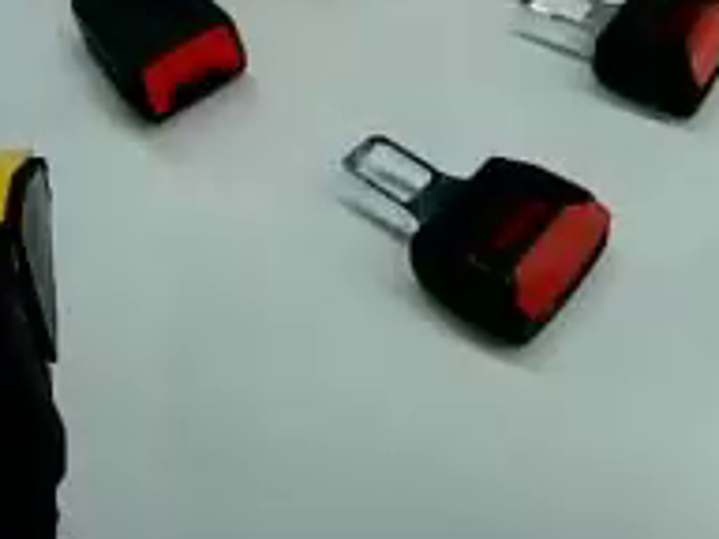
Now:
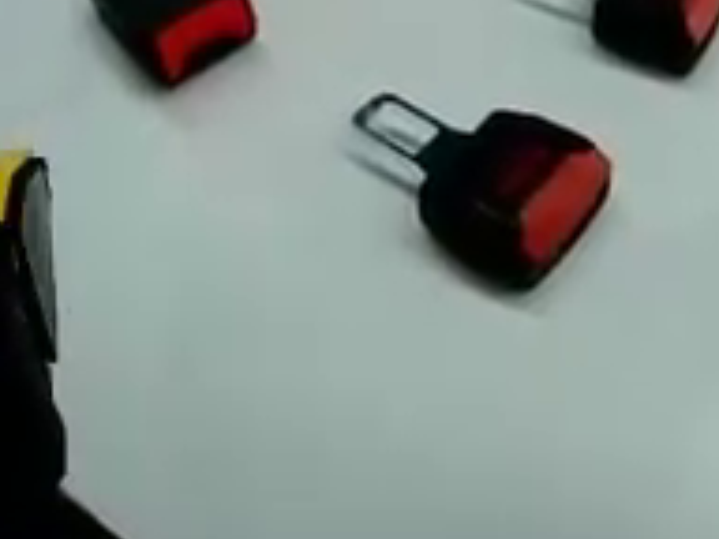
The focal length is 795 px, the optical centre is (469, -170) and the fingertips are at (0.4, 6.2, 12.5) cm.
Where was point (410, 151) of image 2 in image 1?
[401, 197]
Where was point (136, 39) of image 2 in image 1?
[123, 72]
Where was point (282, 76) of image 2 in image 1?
[272, 112]
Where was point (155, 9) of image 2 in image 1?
[142, 42]
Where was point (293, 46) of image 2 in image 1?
[284, 81]
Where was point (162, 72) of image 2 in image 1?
[148, 108]
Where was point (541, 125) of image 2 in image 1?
[538, 174]
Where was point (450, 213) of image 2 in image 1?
[443, 264]
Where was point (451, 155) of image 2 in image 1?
[444, 202]
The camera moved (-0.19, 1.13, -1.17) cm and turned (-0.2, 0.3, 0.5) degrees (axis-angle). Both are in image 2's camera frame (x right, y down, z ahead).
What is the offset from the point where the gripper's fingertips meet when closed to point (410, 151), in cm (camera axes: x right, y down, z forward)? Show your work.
Match in image 1: (401, 197)
Lens distortion: too large to triangulate
Depth by eye: about 27.4 cm
Right of the camera: about -2.2 cm
Down from the camera: about 11.8 cm
From the fingertips = (right, down, depth) - fingertips = (-2.2, 11.8, 27.4) - (0.4, 6.2, 12.5) = (-2.6, 5.6, 14.9) cm
Between the fingers? no
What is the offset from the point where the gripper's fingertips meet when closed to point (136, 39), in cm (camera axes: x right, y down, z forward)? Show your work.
Match in image 1: (123, 72)
Lens distortion: too large to triangulate
Depth by eye: about 29.2 cm
Right of the camera: about -13.4 cm
Down from the camera: about 8.4 cm
From the fingertips = (right, down, depth) - fingertips = (-13.4, 8.4, 29.2) - (0.4, 6.2, 12.5) = (-13.8, 2.2, 16.7) cm
Between the fingers? no
